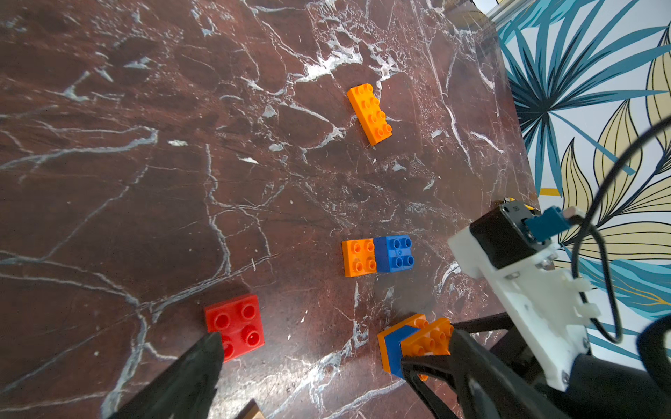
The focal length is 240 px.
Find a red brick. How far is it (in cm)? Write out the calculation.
Pixel: (236, 326)
Opposite edges: (228, 300), (244, 353)
Span in the image = √((244 - 228)² + (353 - 300)²) = 55 px
Actual span ≈ 3.3 cm
Distance = focal length · actual span / span in the image = 240 · 3.3 / 55 = 14.4 cm
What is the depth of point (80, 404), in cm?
12.3
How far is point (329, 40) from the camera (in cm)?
27.1
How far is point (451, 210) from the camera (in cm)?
34.1
